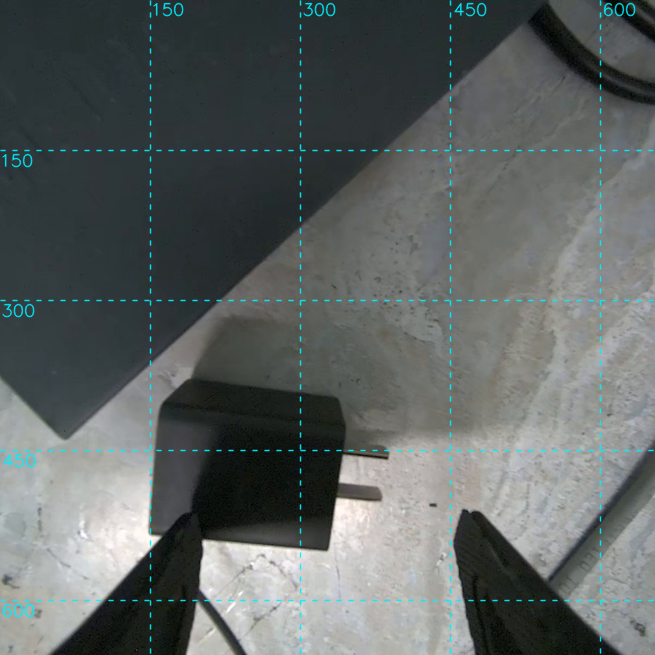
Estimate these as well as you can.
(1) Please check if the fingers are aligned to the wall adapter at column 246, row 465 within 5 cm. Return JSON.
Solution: {"estimate": true}
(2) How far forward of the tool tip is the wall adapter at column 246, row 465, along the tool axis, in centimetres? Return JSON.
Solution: {"estimate_cm": 1.1}
